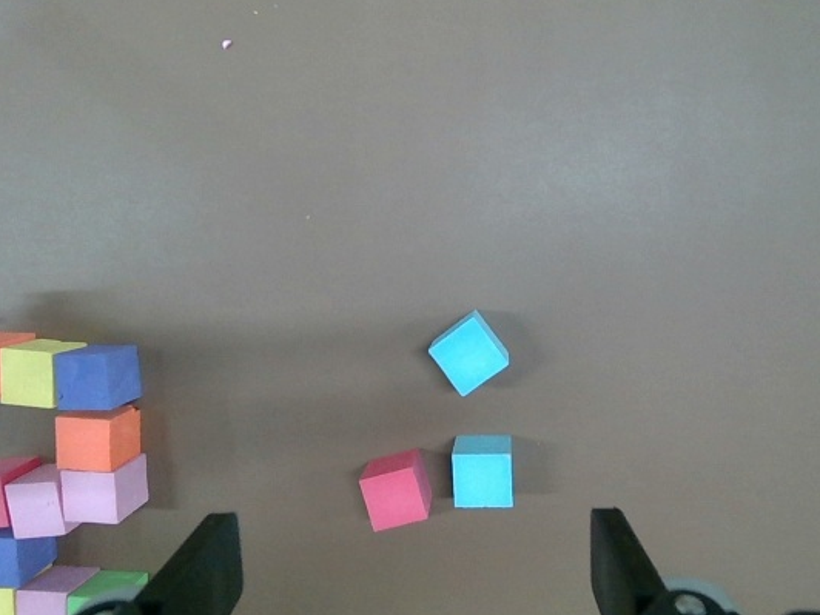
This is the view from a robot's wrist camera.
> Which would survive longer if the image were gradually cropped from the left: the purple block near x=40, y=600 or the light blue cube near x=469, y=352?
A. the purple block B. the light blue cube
B
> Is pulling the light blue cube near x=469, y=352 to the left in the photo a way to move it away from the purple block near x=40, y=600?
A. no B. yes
A
